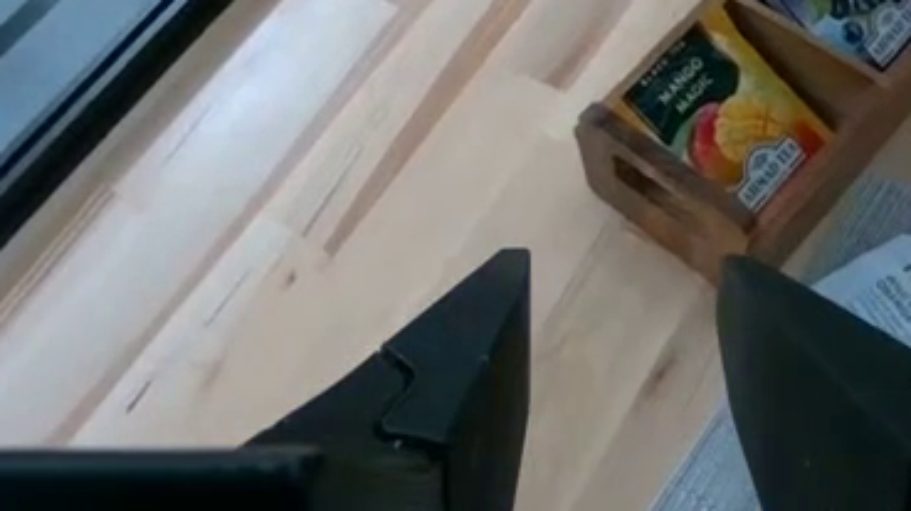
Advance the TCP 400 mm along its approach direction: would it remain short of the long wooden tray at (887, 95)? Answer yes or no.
no
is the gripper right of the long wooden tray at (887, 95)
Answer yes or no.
no
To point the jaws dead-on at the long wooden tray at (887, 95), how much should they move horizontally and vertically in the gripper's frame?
102 mm to the right, then 20 mm down
